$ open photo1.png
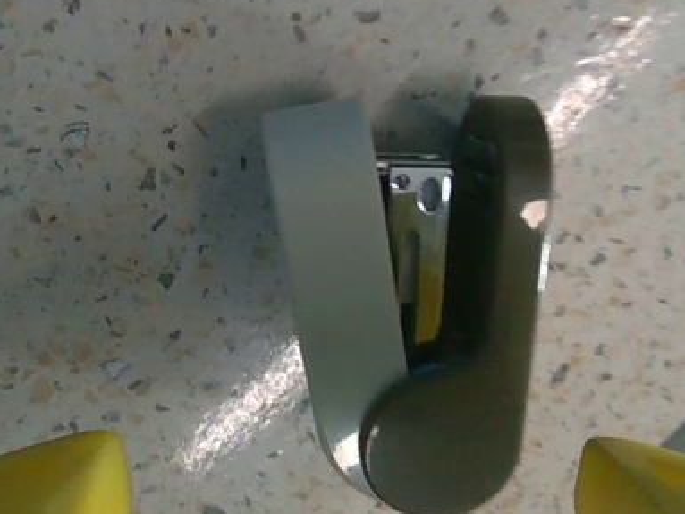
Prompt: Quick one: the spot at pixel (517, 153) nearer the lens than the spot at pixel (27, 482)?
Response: Nope

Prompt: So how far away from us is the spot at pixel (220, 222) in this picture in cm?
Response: Around 12.0 cm

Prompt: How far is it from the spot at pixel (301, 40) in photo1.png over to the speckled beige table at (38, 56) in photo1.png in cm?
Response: Around 4.2 cm

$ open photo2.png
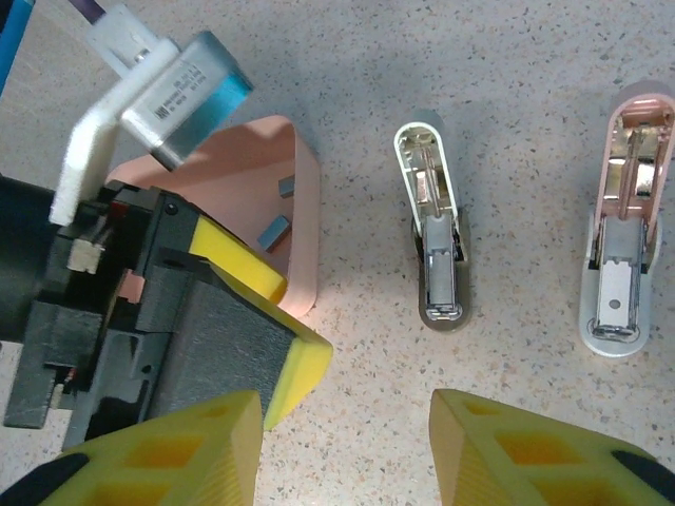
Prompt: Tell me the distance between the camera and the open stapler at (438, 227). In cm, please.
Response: Around 21.4 cm

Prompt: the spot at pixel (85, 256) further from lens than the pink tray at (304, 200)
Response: Nope

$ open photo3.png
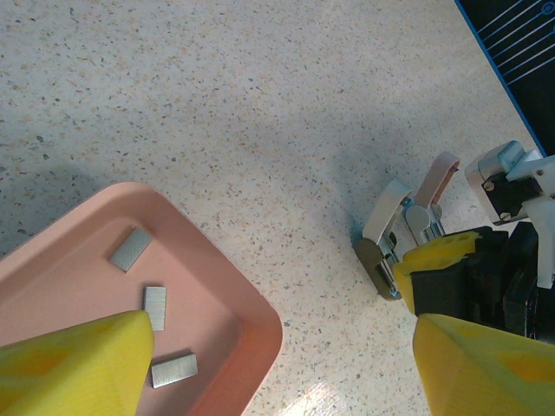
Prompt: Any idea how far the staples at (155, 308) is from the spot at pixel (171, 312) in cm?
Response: Around 1.1 cm

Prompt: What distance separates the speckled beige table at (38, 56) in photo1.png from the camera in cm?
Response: Around 10.7 cm

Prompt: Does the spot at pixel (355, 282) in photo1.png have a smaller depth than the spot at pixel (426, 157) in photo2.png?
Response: Yep

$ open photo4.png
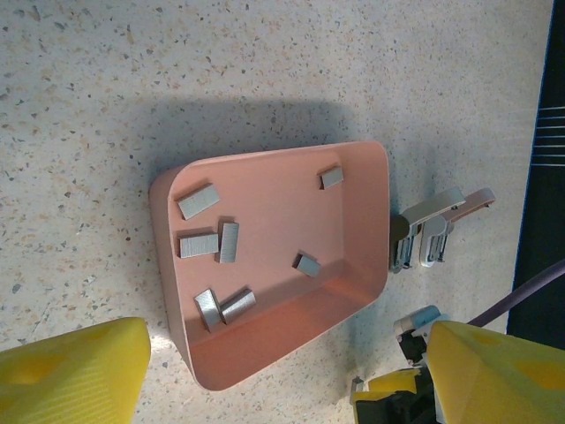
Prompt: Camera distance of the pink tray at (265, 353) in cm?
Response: Around 21.9 cm

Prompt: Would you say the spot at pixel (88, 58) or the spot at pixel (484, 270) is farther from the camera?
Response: The spot at pixel (484, 270)

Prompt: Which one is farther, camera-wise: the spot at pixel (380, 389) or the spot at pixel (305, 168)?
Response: The spot at pixel (380, 389)

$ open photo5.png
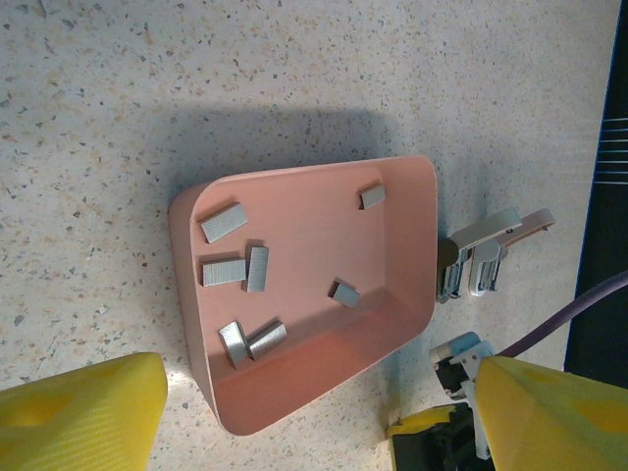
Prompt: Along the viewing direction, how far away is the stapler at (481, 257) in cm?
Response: Around 40.3 cm

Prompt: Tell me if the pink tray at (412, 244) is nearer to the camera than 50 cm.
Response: Yep

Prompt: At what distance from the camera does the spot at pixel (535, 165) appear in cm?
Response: Around 48.7 cm

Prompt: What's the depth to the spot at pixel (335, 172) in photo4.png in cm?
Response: Around 28.9 cm

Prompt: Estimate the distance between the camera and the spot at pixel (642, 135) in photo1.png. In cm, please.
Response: Around 12.7 cm

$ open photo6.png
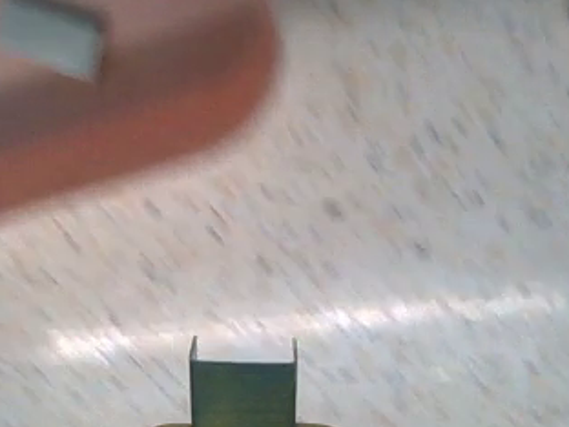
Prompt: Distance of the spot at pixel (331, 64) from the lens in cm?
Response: Around 16.9 cm

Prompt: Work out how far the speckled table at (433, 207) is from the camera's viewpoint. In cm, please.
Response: Around 17.9 cm

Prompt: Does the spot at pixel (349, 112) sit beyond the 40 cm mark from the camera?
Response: Nope

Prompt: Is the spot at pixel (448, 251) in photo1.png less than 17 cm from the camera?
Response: Yep

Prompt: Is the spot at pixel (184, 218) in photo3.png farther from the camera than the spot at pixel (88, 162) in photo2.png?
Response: Yep

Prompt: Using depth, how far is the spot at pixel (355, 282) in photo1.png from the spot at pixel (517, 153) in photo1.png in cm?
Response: Around 3.0 cm

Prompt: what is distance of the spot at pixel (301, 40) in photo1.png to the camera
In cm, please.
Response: Around 11.3 cm

